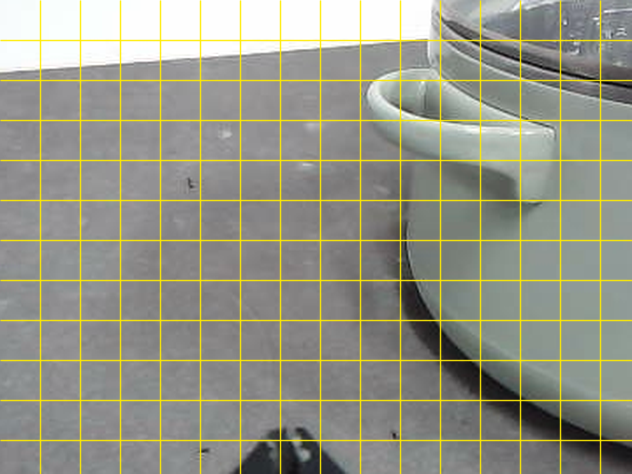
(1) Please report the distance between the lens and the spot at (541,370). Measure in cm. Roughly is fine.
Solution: 28 centimeters
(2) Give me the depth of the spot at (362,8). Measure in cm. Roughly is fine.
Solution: 79 centimeters
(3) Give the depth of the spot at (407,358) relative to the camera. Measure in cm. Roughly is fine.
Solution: 35 centimeters
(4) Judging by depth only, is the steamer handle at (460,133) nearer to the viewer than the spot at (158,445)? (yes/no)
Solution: Yes
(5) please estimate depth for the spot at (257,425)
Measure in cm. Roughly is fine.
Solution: 31 centimeters
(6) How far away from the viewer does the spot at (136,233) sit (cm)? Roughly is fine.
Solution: 46 centimeters
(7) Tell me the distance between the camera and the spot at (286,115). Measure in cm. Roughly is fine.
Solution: 62 centimeters
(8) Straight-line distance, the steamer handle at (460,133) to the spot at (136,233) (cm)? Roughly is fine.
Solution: 26 centimeters
